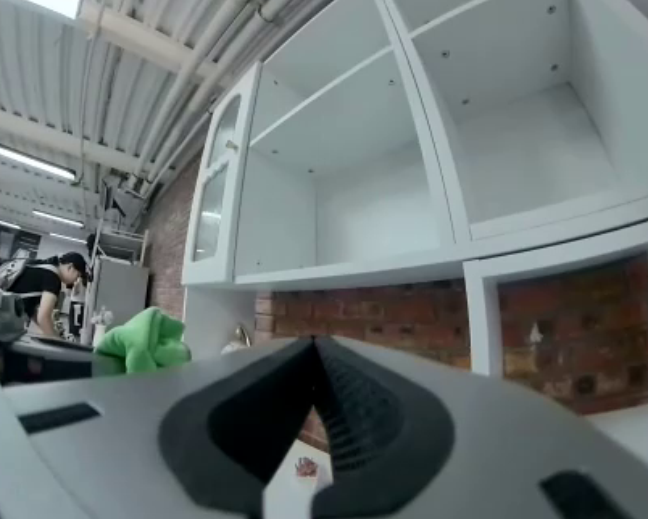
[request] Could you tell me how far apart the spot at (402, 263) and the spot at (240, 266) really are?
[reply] approximately 347 mm
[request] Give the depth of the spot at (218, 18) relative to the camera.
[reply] approximately 807 mm
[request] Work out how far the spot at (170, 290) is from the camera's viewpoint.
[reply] approximately 1866 mm
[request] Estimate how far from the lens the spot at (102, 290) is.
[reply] approximately 2003 mm
